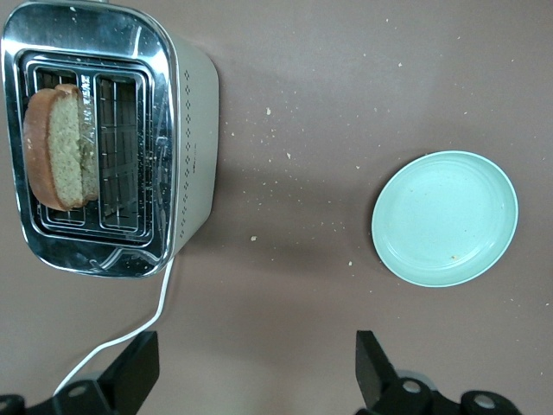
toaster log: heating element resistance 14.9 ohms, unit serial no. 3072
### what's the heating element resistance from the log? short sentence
The heating element resistance is 14.9 ohms.

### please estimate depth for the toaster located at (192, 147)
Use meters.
about 0.340 meters

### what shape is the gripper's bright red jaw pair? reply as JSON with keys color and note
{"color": "black", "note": "the gripper jaws are black, not red; they look like angular, blocky fingers"}

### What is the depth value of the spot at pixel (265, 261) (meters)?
about 0.514 meters

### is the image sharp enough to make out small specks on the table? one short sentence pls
Yes, small pale crumbs are clearly visible on the tabletop.

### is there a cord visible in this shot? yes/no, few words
Yes, a white one.

